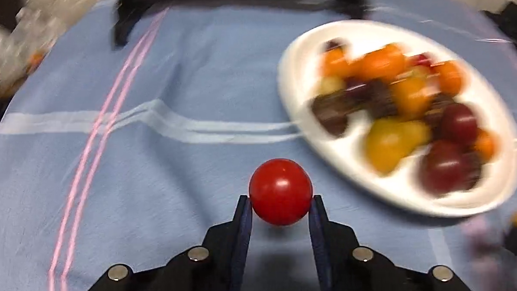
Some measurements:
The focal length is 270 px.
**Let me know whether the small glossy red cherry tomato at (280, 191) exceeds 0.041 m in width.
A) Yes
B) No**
B

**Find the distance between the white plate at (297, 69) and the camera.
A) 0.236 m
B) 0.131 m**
A

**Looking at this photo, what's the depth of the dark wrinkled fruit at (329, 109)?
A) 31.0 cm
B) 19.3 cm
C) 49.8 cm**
B

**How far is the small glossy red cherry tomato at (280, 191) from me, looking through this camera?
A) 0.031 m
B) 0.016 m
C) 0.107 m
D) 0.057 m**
C

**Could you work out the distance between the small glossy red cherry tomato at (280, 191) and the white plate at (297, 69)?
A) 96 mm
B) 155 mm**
B

